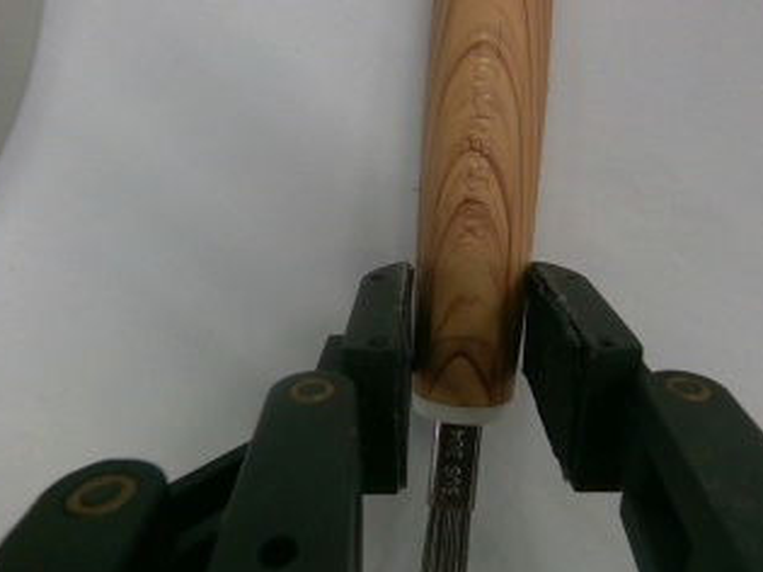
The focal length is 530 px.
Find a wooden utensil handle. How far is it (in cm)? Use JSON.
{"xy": [492, 32], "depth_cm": 8.0}
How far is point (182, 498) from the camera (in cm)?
6.2
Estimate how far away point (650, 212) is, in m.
0.12
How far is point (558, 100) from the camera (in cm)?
11.1
